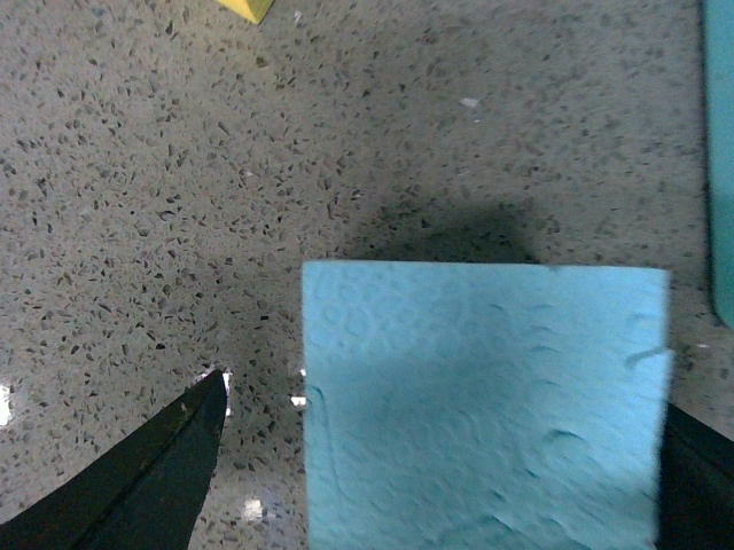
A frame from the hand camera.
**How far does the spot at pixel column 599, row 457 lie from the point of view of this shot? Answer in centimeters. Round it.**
7cm

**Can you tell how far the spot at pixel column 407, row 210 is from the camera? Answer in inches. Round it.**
5in

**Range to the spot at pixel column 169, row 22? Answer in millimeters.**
126mm

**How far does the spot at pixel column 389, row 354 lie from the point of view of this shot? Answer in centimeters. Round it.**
7cm

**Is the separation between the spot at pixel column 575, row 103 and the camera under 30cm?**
yes

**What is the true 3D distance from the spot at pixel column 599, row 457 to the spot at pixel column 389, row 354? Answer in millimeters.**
38mm

